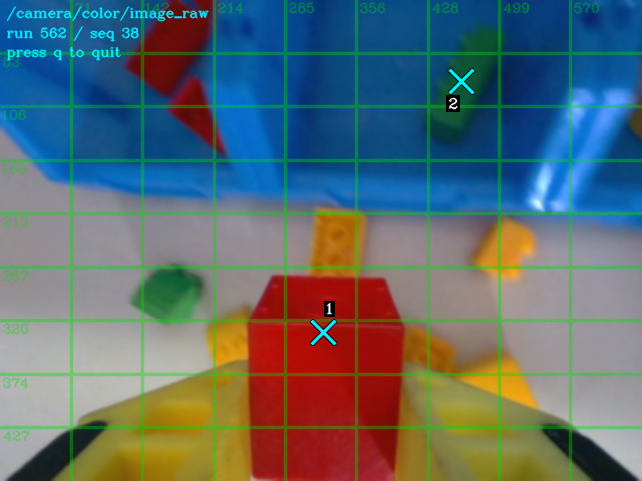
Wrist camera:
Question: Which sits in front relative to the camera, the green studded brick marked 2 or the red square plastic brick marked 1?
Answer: Pretty sure it's the red square plastic brick.

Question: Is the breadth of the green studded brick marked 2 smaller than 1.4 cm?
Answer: no

